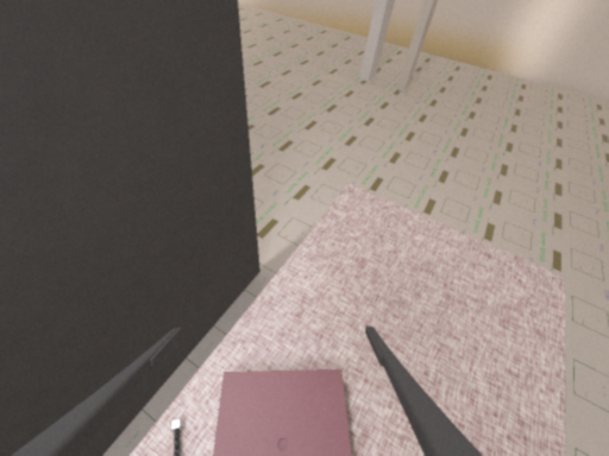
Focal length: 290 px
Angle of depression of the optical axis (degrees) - 49 deg
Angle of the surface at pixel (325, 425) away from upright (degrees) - 90 deg
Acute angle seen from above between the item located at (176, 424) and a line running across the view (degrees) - 75 deg
